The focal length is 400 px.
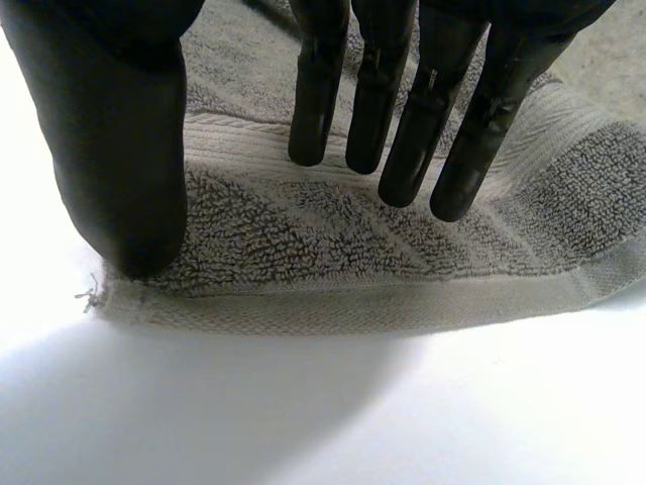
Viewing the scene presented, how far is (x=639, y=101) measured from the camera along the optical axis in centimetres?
55.3
